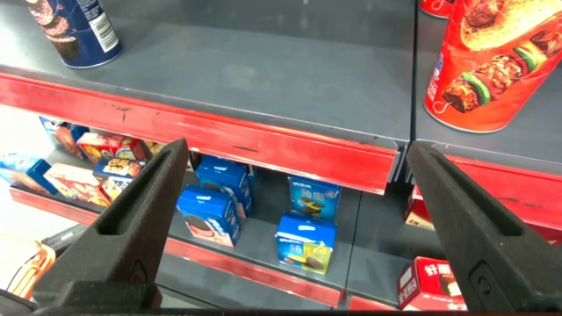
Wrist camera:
Before I do anything, I need to know how wide the blue cookie pack at [305, 235] is. Reply in plain English. -> Side to side, the width of the blue cookie pack at [305, 235] is about 0.098 m.
Which is closer: the blue cookie pack at [305, 235], the can at [500, 55]? Reply in plain English. -> Looking at the blue cookie pack at [305, 235] and the can at [500, 55], the camera sits closer to the can.
What's the camera's distance to the red edge strip at [264, 276]? Reply in plain English. -> From the lens, the red edge strip at [264, 276] is about 0.613 m away.
